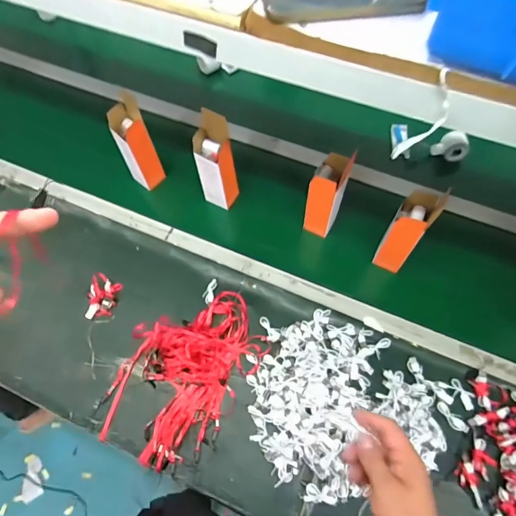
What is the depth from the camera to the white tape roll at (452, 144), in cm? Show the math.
Edge pixels: (430, 148), (469, 148)
True size parallel to the image plane ~ 9.8 cm
Size in pixels = 469 - 430 = 39 px
Focal length ~ 380 px
Depth = focal length * true size / size in pixels = 380 * 9.8 / 39 = 95.5 cm
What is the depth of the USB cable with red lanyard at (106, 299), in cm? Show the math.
Edge pixels: (103, 273), (88, 319)
True size parallel to the image plane ~ 10.5 cm
Size in pixels = sqrt((103 - 88)**2 + (319 - 273)**2) = 48 px
Depth = focal length * true size / size in pixels = 380 * 10.5 / 48 = 83.1 cm
